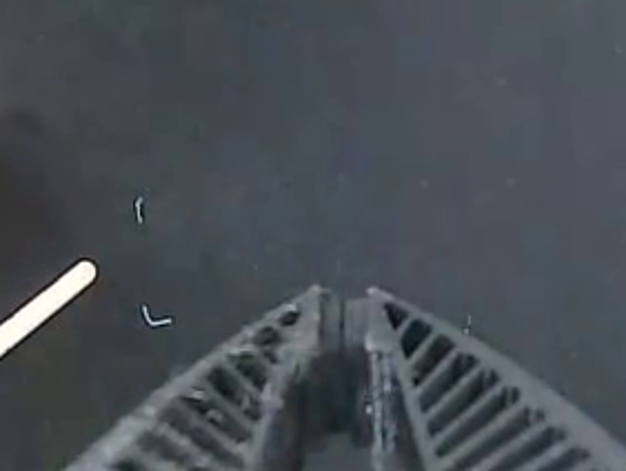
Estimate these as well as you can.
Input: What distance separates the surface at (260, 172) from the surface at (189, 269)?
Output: 37 mm
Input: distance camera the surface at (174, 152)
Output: 292 mm
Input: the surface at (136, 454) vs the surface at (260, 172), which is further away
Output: the surface at (260, 172)
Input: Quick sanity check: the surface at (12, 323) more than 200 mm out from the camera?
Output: yes
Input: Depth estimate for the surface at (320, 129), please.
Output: 302 mm
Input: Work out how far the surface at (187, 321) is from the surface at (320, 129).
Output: 73 mm
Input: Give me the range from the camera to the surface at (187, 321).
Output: 265 mm
